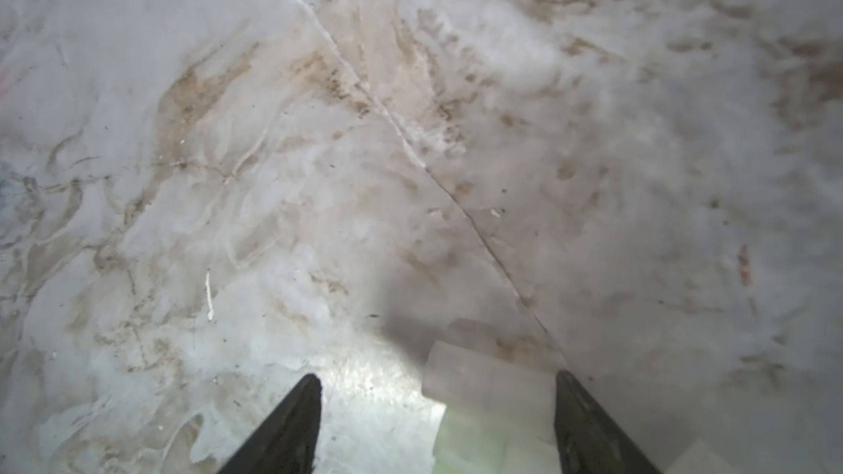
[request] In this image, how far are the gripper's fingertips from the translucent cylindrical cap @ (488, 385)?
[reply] 17 millimeters
